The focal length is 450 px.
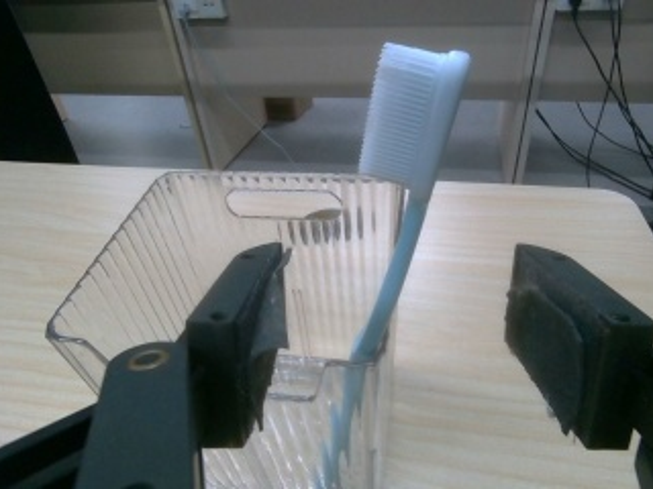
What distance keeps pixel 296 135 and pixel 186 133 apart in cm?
56.2

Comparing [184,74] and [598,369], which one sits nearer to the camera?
[598,369]

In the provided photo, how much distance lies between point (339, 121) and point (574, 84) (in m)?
1.154

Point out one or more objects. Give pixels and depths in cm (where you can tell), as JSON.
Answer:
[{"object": "toothbrush", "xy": [413, 143], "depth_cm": 9.8}, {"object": "clear container", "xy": [180, 245]}]

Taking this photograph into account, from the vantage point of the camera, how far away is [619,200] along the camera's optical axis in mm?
360

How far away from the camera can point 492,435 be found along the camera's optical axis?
20.9 cm

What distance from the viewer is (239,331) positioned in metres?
0.070

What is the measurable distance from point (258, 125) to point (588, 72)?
1372 millimetres

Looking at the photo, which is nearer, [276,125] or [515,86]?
[515,86]

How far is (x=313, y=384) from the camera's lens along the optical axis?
5.21 inches

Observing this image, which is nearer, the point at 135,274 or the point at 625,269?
the point at 135,274

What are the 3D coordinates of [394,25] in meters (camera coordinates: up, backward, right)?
(0.677, -1.351, 0.212)

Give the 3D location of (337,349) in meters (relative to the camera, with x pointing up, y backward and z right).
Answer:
(-0.060, -0.256, 0.007)

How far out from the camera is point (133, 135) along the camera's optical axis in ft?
7.518

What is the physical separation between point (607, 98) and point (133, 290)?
153.3cm

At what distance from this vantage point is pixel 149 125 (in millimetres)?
2385

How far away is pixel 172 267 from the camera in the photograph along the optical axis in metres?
0.208

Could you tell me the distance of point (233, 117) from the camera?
6.172 feet
